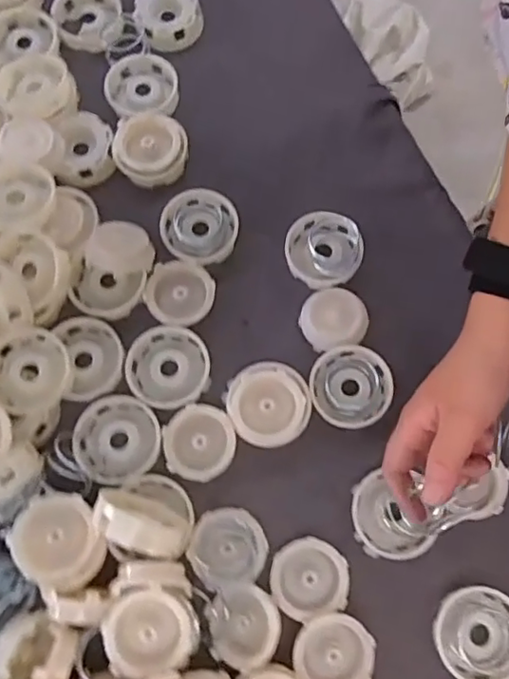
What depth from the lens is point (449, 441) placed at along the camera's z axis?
0.32 metres

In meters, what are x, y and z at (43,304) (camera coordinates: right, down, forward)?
(-0.156, -0.026, 0.457)

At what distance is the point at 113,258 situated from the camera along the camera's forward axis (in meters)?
0.46

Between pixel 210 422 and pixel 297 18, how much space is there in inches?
13.82

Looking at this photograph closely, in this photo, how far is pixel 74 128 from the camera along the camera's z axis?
498mm

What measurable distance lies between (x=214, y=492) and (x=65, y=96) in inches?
13.20

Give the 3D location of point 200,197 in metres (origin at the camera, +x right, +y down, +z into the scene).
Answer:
(-0.042, -0.114, 0.484)

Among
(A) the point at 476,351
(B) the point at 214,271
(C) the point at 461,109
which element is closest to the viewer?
(A) the point at 476,351

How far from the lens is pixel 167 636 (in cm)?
38.3

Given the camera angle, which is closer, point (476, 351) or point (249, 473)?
point (476, 351)

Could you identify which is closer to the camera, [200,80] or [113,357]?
[113,357]

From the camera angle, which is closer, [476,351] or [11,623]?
[476,351]

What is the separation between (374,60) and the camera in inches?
39.83

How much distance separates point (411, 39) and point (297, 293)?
724 millimetres

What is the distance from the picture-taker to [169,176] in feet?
1.63

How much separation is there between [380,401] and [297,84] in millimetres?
285

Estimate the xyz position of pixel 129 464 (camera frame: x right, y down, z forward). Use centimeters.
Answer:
(-8.9, 9.1, 43.9)

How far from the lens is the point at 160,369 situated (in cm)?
45.7

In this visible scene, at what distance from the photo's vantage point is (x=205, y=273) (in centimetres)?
46.7

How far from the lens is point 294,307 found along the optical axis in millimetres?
480

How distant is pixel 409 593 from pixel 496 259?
0.24 m

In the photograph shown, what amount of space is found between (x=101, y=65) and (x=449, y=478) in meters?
0.46

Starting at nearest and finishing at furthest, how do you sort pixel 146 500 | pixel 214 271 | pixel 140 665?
pixel 140 665 → pixel 146 500 → pixel 214 271
